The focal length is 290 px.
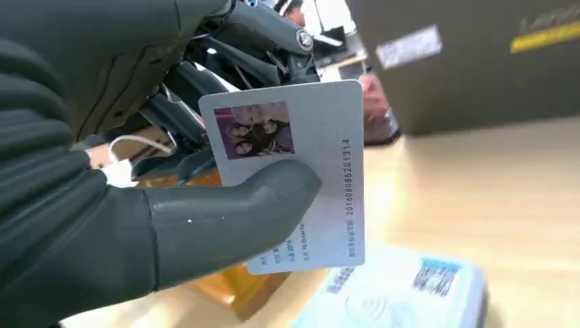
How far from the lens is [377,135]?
0.455 metres

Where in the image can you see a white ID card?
(310, 137)

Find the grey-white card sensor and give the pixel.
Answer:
[410,294]
